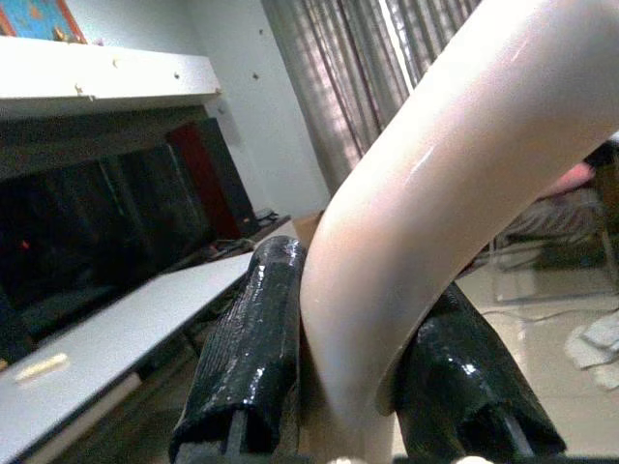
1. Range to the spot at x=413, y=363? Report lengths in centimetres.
I'd estimate 6.2 centimetres.
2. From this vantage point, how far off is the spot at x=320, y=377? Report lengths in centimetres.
Estimated at 6.4 centimetres.
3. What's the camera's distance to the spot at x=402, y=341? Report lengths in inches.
2.4 inches from the camera.
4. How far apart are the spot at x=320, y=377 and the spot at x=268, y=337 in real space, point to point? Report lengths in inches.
0.5 inches or so.
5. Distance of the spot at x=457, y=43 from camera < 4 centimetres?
no
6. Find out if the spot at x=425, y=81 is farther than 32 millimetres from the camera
yes
